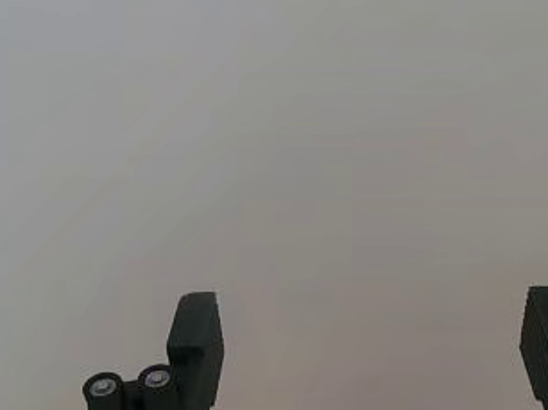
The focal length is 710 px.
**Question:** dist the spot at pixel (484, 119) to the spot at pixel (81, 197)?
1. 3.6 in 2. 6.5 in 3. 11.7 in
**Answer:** 3

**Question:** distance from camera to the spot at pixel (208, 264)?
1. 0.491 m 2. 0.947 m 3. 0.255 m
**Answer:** 1

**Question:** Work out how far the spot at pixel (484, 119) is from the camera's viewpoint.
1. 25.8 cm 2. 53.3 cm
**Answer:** 2

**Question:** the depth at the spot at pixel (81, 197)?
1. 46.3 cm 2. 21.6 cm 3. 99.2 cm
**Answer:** 1

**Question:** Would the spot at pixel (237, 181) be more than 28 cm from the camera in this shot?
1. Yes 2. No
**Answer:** 1

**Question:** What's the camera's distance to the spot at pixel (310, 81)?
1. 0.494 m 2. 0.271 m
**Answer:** 1

